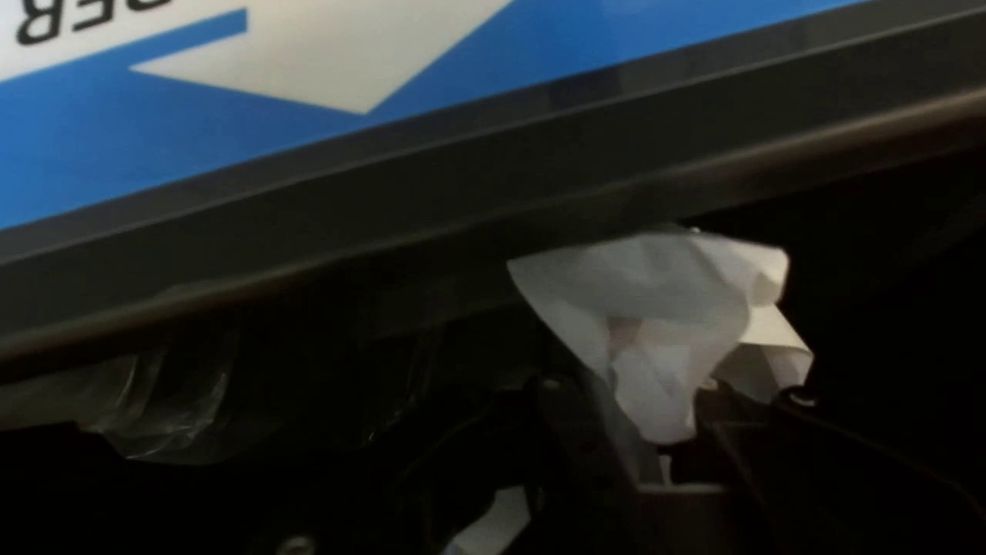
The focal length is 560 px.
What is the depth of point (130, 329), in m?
0.108
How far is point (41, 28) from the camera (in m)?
0.129
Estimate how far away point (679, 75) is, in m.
0.100
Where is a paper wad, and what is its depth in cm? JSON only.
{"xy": [663, 308], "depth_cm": 11.5}
